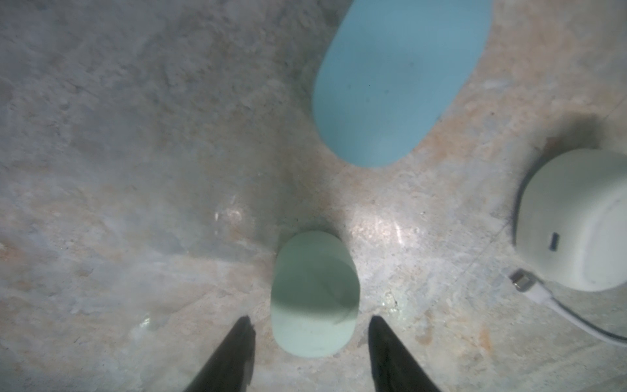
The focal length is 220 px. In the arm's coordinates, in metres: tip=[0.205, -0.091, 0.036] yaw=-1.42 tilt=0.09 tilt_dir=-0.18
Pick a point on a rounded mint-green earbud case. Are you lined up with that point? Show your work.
Rounded mint-green earbud case: at (314, 295)
Going straight down, the gripper lands at: (309, 319)
Gap right in the picture ≈ 0.002 m
Gap up in the picture ≈ 0.013 m
Picture right, in the arm's axes = (cos(yaw), sin(yaw)) = (cos(-1.42), sin(-1.42)) = (0.150, -0.989)
Picture up, in the arm's axes = (-sin(yaw), cos(yaw)) = (0.989, 0.150)
Move = gap right · picture right + gap up · picture up = 0.002 · (0.150, -0.989) + 0.013 · (0.989, 0.150) = (0.013, 0.000) m
Target = tip + move = (0.205, -0.091) + (0.013, 0.000) = (0.218, -0.091) m
Distance to move = √(0.013² + 0.000²) = 0.013 m
Lined up (within 0.02 m)? 0.013 < 0.02, so yes
